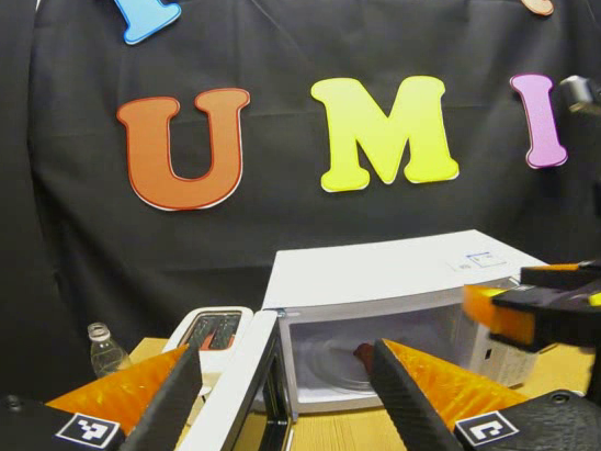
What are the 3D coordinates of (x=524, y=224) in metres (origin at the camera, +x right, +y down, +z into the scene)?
(0.601, 0.011, 0.804)

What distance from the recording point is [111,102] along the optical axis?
0.670m

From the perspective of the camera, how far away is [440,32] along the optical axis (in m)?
0.722

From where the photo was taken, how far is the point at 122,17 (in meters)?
0.640

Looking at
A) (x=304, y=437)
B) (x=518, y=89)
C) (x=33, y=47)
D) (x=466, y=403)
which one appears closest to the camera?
(x=466, y=403)

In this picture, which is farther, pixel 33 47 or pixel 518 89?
pixel 518 89

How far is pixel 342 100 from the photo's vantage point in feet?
2.424

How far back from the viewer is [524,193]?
0.791 m

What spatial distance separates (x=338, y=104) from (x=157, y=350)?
73.8 centimetres

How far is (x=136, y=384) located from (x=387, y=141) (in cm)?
76.2

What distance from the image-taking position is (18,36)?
0.495 m

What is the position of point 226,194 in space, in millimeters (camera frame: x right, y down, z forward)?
(-159, -73, 738)

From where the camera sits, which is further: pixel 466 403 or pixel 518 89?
pixel 518 89

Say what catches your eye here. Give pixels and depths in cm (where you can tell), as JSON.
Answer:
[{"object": "small water bottle", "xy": [101, 348]}, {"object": "microwave", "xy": [385, 288], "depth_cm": 42.0}, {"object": "white toaster", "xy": [210, 331], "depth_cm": 49.2}]

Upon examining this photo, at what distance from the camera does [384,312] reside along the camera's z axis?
397 millimetres

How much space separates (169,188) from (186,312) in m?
0.322

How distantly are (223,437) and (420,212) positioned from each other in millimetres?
715

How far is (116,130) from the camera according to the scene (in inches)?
27.04
